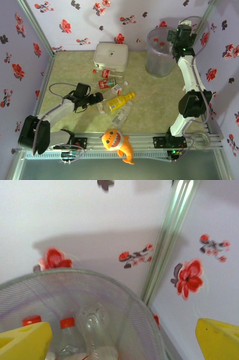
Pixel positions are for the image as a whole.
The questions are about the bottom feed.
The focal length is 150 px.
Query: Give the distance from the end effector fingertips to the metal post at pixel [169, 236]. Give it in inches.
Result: 12.7 in
